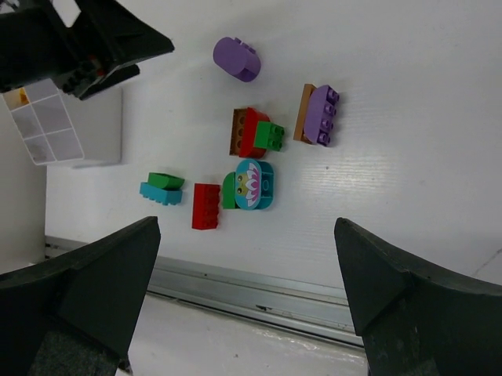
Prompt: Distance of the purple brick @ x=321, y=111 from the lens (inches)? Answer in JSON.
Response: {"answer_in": 13}

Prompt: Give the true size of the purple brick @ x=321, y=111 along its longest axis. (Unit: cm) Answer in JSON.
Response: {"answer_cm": 6}

